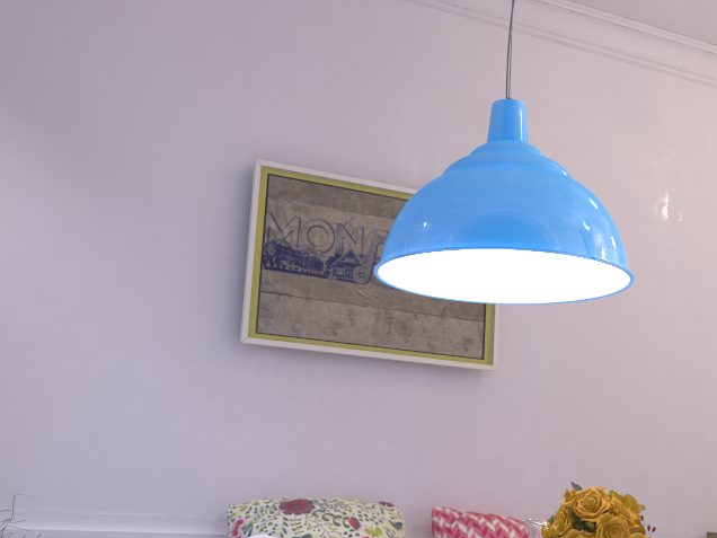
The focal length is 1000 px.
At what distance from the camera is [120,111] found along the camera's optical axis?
3.35 m

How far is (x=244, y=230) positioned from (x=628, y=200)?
1.66 m

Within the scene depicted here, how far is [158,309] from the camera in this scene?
3276mm

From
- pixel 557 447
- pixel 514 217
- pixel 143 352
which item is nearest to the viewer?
pixel 514 217

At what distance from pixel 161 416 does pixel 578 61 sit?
223cm

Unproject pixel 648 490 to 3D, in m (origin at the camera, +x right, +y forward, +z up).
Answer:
(1.16, 3.90, -0.88)

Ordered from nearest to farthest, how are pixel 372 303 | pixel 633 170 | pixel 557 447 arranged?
1. pixel 372 303
2. pixel 557 447
3. pixel 633 170

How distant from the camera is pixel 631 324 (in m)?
4.01

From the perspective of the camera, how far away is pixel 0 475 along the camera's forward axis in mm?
3005

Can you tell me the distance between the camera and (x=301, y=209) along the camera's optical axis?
347cm

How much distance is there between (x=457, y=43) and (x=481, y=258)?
1.70m

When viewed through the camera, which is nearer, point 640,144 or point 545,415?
point 545,415

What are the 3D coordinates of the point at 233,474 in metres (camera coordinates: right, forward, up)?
(-0.41, 3.27, -0.67)

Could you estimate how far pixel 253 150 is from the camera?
350cm

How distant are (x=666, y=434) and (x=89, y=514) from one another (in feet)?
7.44

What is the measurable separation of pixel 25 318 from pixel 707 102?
118 inches

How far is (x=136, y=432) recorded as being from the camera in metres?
3.18

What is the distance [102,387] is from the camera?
3.16 meters

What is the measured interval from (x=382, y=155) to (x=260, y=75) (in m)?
0.52

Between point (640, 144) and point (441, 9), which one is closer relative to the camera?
point (441, 9)

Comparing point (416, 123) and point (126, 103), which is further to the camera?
point (416, 123)

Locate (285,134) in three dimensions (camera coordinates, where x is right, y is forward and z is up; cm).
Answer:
(-25, 356, 47)

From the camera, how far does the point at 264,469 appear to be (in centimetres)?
332
